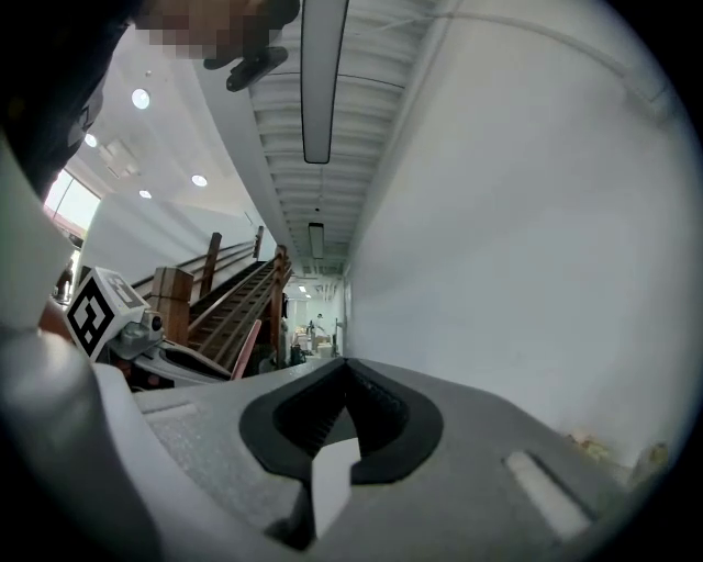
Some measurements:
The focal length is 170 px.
Question: What distance is the point at (256,299) from the camera at (meters)?
Answer: 2.19m

Question: How far is the point at (380,183) from me, looking through this camera (meters)?
Answer: 1.36m

Question: How far does the camera sit from the point at (392,287) (meters)?
Answer: 1.11m

Question: The point at (483,262) is how far from the point at (392,287) (meters)?
Answer: 0.72m

Question: Is the point at (483,262) further away from the camera than the point at (310,225)? (yes/no)
Answer: no

